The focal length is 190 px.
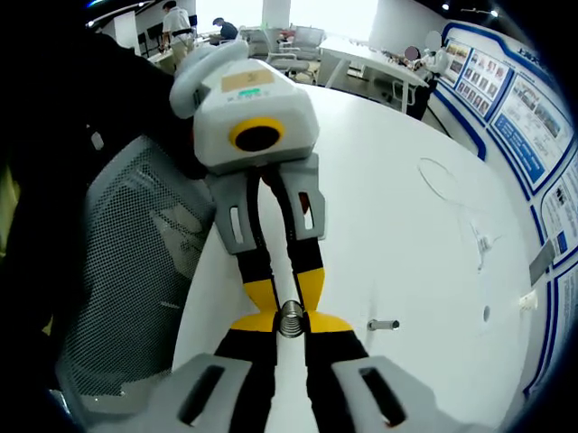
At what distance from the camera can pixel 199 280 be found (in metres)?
0.23

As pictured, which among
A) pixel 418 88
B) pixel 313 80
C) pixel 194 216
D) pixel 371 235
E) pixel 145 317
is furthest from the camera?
pixel 313 80

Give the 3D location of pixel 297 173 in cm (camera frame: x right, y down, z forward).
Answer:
(0.4, -3.5, 13.2)

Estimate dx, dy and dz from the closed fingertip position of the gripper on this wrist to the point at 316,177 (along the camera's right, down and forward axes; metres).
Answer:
(0.013, -0.095, 0.008)

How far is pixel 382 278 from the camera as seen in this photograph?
25.2 centimetres

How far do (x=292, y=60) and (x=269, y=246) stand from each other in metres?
2.52

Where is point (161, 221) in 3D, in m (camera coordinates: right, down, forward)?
(-0.172, -0.002, 0.208)

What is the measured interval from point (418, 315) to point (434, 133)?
662 millimetres

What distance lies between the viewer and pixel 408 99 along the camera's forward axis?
157.1cm

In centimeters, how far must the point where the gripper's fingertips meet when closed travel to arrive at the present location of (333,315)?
12.4

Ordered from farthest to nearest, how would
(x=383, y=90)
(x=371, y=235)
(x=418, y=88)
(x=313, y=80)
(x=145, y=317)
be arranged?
(x=313, y=80) > (x=383, y=90) > (x=418, y=88) > (x=371, y=235) > (x=145, y=317)

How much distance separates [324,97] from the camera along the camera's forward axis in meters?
0.50

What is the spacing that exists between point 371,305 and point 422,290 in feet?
0.34

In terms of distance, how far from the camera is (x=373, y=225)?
0.29 meters

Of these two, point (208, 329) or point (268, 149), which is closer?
point (268, 149)

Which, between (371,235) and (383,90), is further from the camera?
(383,90)

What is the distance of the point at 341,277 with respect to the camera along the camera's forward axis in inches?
9.80

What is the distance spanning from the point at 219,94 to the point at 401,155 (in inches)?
18.29

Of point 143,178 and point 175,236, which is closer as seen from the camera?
point 143,178

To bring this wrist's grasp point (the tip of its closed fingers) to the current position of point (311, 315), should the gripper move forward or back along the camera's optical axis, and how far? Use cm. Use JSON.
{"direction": "back", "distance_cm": 1.9}

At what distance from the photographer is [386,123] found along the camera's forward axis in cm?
47.4

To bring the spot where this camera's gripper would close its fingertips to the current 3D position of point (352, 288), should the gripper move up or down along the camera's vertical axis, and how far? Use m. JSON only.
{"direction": "down", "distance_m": 0.029}

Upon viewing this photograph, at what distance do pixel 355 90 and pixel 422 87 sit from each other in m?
1.06

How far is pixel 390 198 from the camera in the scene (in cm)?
32.5

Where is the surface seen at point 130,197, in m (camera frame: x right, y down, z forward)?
(-0.190, -0.030, 0.162)

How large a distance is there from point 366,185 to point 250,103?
0.31 meters

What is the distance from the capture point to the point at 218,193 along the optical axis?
126 millimetres
